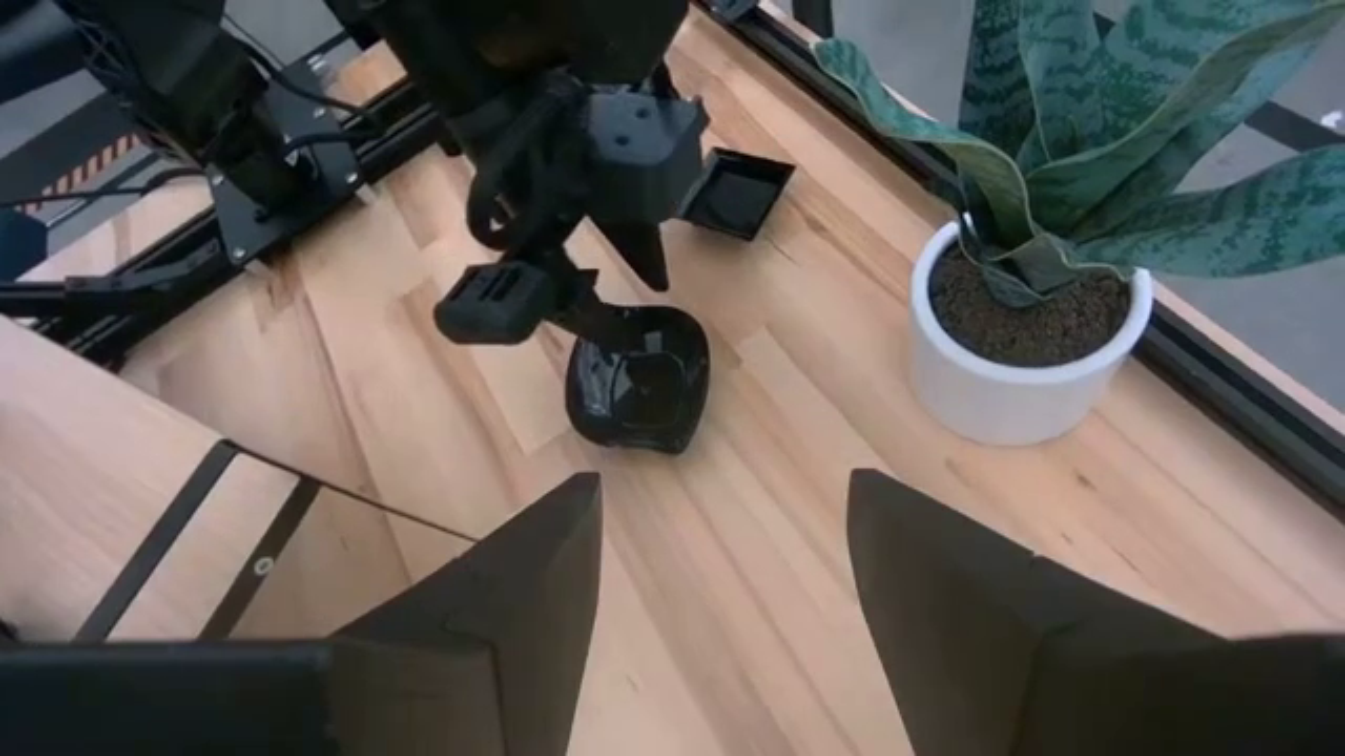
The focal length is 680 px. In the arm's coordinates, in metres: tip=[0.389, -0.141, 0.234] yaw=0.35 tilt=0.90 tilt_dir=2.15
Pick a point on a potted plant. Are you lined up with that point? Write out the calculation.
Potted plant: at (1100, 112)
Spot straight below the gripper: (839, 671)
Offset right in the image ≈ 0.116 m
Offset up in the image ≈ 0.154 m
Image right, in the arm's axes = (cos(yaw), sin(yaw)) = (cos(0.35), sin(0.35)) = (0.939, 0.343)
Image up, in the arm's axes = (-sin(yaw), cos(yaw)) = (-0.343, 0.939)
Move = offset right × image right + offset up × image up = 0.116 × (0.939, 0.343) + 0.154 × (-0.343, 0.939) = (0.056, 0.184) m
New position = tip + move = (0.389, -0.141) + (0.056, 0.184) = (0.445, 0.043) m
Length of the move = √(0.056² + 0.184²) = 0.192 m
Lined up (within 0.02 m)? 0.192 ≥ 0.02, so no
